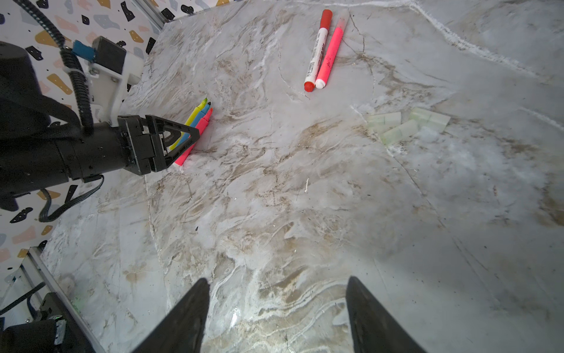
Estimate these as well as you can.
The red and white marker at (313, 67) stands 16 millimetres high.
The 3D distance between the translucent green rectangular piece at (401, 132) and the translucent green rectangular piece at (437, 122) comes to 33 millimetres.
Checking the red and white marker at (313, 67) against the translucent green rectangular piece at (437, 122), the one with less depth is the translucent green rectangular piece.
